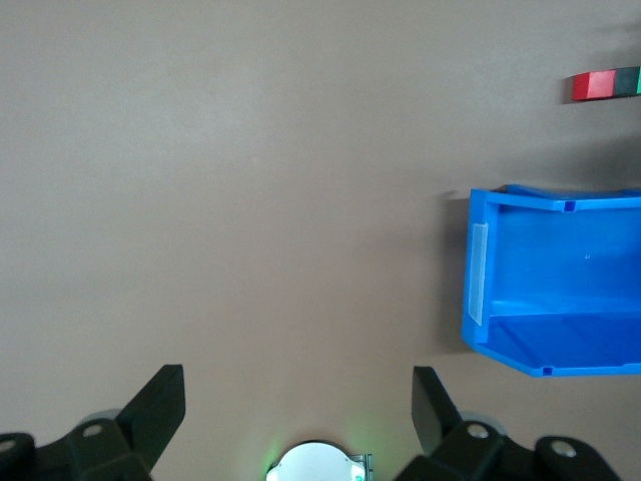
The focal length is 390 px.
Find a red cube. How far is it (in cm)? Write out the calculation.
Location: (593, 85)
Edge pixels: (592, 71), (595, 98)
Size in the image = sqrt((595 - 592)^2 + (98 - 71)^2) = 27 px
Actual size ≈ 3.4 cm
Depth = focal length * actual size / size in the image = 390 * 3.4 / 27 = 49.1 cm
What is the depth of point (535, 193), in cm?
51.2
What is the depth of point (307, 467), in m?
0.71
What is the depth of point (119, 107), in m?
0.57
